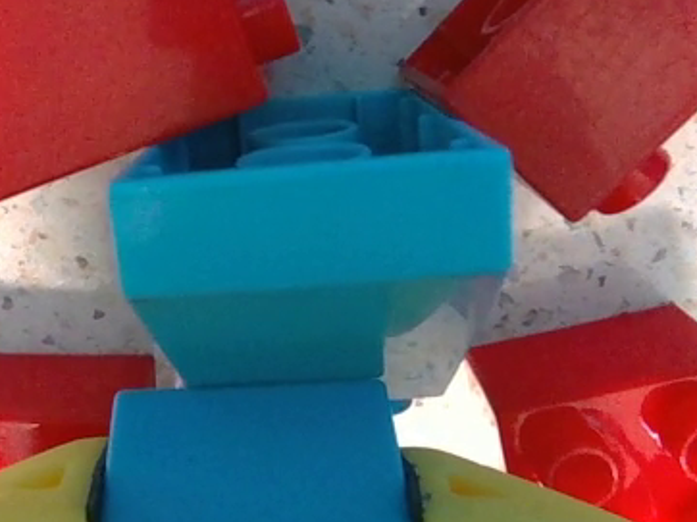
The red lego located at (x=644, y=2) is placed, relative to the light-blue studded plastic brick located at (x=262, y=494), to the right in this shot.
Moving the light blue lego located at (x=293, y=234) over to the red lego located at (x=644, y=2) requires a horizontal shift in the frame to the right.
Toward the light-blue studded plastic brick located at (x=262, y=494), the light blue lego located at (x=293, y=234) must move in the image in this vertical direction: down.
